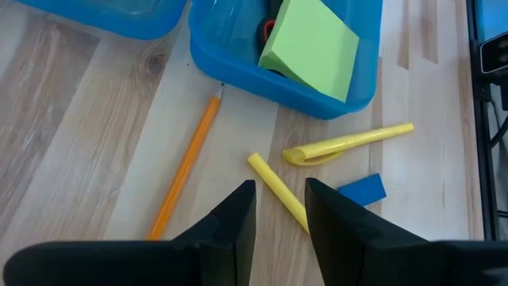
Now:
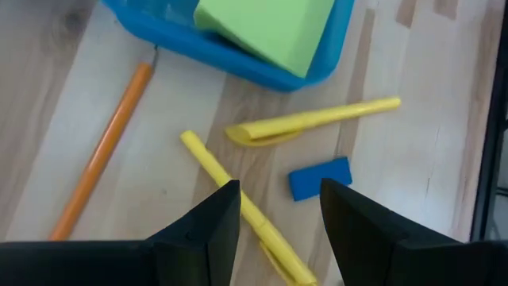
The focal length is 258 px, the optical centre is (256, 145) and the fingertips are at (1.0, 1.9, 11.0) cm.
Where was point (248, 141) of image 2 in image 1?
[302, 161]
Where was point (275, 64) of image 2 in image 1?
[322, 96]
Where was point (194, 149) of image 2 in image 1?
[259, 169]
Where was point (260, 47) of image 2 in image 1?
[311, 82]
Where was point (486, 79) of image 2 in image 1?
[468, 106]
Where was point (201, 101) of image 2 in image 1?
[259, 129]
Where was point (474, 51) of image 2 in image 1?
[456, 86]
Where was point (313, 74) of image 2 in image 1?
[351, 103]
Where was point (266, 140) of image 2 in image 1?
[316, 160]
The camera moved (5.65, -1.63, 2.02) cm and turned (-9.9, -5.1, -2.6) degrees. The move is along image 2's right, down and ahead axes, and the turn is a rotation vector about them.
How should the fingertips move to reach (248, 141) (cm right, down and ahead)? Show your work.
In image 1: (302, 161)
Lens distortion: small
With the camera's turn undone = (302, 161) rotated by (9.9, 5.1, 2.6) degrees = (327, 119)
Disparity in x = 327 − 248 = 79 px
Pixels from centre = 327 − 256 = 71 px
Depth = (focal length × move right − pixels from centre × move ahead) ÷ disparity = (258 × 5.65 − 71 × 2.02) ÷ 79 = (1457.7 − 143.42) ÷ 79 = 1314.28 ÷ 79 = 16.6 cm
Right of the camera = (x − centre x) × depth ÷ focal length = (248 − 256) × 16.6 ÷ 258 = -0.5 cm
Down from the camera = (y − centre y) × depth ÷ focal length = (141 − 145) × 16.6 ÷ 258 = -0.3 cm
Offset = (right, down, depth) − fingertips = (-0.5, -0.3, 16.6) − (1.0, 1.9, 11.0) = (-1.5, -2.2, 5.6) cm
Between the fingers? no
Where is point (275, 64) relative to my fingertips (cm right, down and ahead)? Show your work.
In image 1: (322, 96)
Lens distortion: small
With the camera's turn undone = (322, 96) rotated by (9.9, 5.1, 2.6) degrees = (355, 49)
Disparity in x = 355 − 275 = 80 px
Pixels from centre = 355 − 256 = 99 px
Depth = (focal length × move right − pixels from centre × move ahead) ÷ disparity = (258 × 5.65 − 99 × 2.02) ÷ 80 = (1457.7 − 199.98) ÷ 80 = 1257.72 ÷ 80 = 15.7 cm
Right of the camera = (x − centre x) × depth ÷ focal length = (275 − 256) × 15.7 ÷ 258 = 1.2 cm
Down from the camera = (y − centre y) × depth ÷ focal length = (64 − 145) × 15.7 ÷ 258 = -4.9 cm
Offset = (right, down, depth) − fingertips = (1.2, -4.9, 15.7) − (1.0, 1.9, 11.0) = (0.2, -6.8, 4.7) cm
Between the fingers? no
